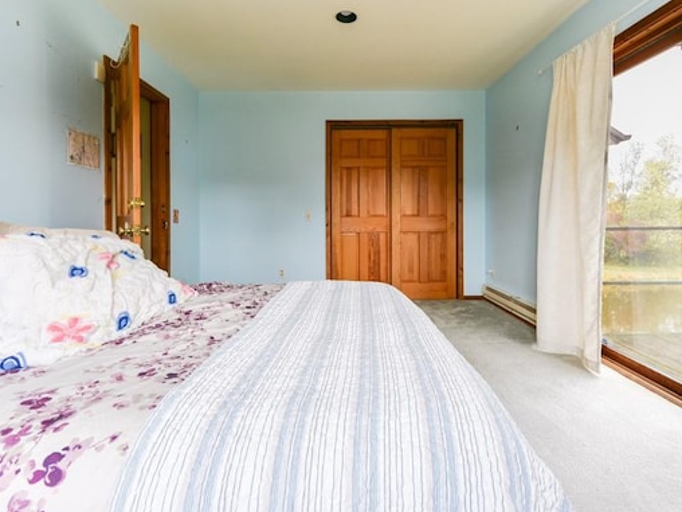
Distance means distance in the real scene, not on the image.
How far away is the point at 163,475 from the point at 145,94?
371cm

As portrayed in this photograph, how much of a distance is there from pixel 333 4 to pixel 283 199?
228cm

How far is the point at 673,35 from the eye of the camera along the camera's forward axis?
1868 mm

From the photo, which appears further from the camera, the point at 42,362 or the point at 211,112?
the point at 211,112

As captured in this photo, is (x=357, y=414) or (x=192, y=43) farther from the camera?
(x=192, y=43)

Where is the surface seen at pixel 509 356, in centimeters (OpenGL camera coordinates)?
(117, -70, -253)

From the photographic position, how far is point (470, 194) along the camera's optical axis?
444 centimetres

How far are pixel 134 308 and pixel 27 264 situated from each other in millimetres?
317

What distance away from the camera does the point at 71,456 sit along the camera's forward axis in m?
0.64

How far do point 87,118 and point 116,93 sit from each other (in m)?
0.26

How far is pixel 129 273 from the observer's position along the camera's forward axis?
1.40m

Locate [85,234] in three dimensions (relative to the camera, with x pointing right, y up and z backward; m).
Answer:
(-1.05, 0.09, -1.66)

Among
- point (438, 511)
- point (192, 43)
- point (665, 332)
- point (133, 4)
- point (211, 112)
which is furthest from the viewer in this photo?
point (211, 112)

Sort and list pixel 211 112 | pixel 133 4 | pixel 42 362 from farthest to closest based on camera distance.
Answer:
pixel 211 112 → pixel 133 4 → pixel 42 362

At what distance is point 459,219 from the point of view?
4.46 meters

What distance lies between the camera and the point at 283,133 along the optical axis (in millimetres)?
4493

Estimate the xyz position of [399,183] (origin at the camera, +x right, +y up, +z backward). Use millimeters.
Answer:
(711, 864, -4468)

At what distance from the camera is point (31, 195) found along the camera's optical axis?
217cm

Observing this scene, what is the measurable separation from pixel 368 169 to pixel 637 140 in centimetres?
274

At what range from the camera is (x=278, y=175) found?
453 centimetres

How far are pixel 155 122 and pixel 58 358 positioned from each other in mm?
3360

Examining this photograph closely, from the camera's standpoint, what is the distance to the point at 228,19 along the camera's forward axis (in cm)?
287

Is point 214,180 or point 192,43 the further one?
point 214,180
